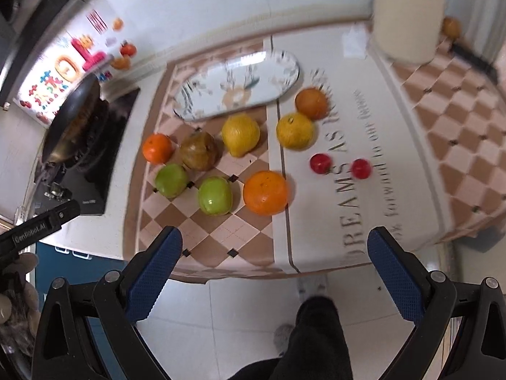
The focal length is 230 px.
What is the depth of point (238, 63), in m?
0.451
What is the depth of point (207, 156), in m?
0.339
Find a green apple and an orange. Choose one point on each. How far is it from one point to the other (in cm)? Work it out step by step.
Green apple: pixel (216, 198), depth ≈ 30.5 cm
Orange: pixel (266, 193), depth ≈ 28.8 cm
Gap in the image plane ≈ 7.2 cm
Depth gap = 30.5 − 28.8 = 1.7 cm
Straight-line distance = √(gap in the image plane² + depth gap²) = √(7.2² + 1.7²) = 7.4 cm
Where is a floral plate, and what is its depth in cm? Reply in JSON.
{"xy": [254, 79], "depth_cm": 43.7}
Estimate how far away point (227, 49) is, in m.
0.534
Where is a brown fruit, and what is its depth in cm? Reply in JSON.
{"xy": [199, 152], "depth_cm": 33.4}
